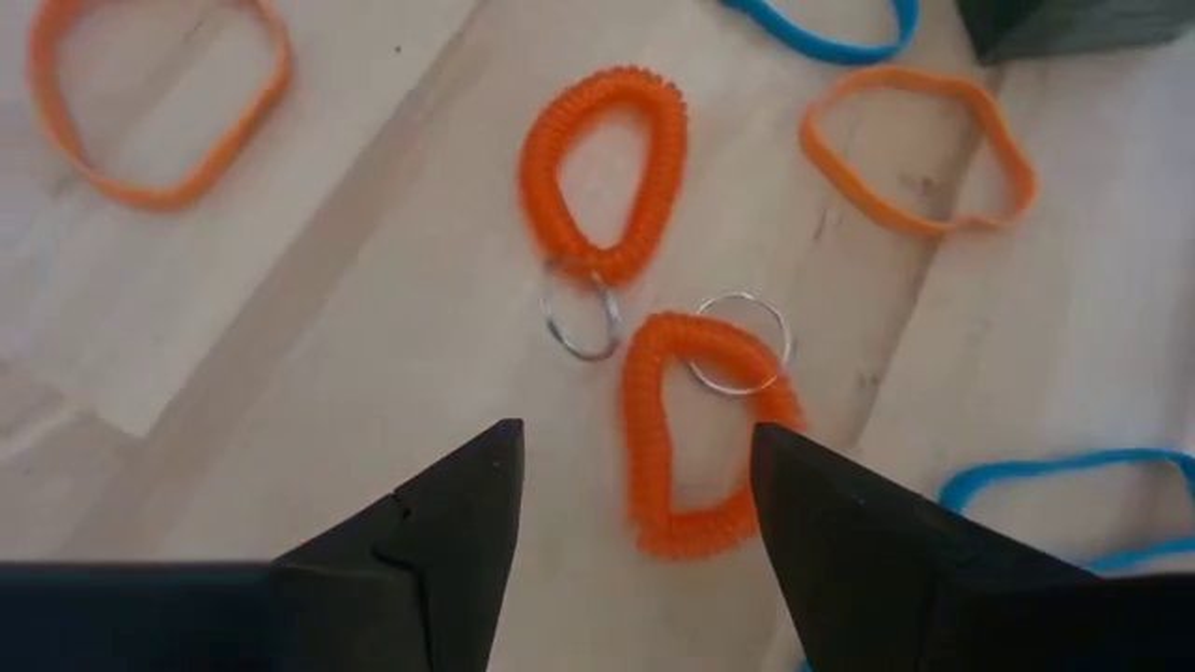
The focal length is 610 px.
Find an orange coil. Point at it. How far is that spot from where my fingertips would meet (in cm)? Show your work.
Where the fingertips would meet: pixel (652, 441), depth ≈ 10.9 cm
Orange coil: pixel (624, 84), depth ≈ 15.6 cm
Ahead = object depth - fingertip depth = 15.6 - 10.9 = 4.7 cm
Right of the fingertips ≈ -0.3 cm
Down from the fingertips ≈ -8.4 cm
Straight-line distance = √(ahead² + right² + down²) = √(4.7² + (-0.3)² + (-8.4)²) = 9.6 cm
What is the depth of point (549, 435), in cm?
13.6
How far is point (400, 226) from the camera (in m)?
0.142
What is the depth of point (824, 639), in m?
0.080
